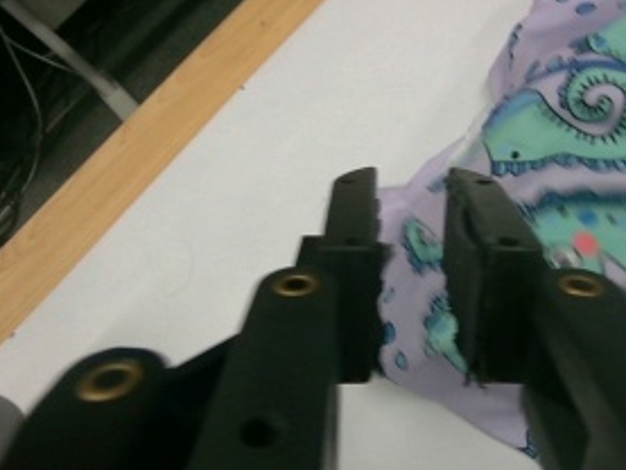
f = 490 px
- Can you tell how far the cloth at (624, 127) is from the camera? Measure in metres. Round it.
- It's roughly 0.16 metres from the lens.
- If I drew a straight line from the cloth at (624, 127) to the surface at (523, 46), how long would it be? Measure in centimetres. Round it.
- 7 centimetres or so.
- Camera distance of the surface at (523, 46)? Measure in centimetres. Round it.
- Roughly 20 centimetres.
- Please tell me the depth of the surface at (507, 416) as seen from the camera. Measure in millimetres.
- It's roughly 170 millimetres from the lens.
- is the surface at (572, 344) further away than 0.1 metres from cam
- no
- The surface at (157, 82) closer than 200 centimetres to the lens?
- yes
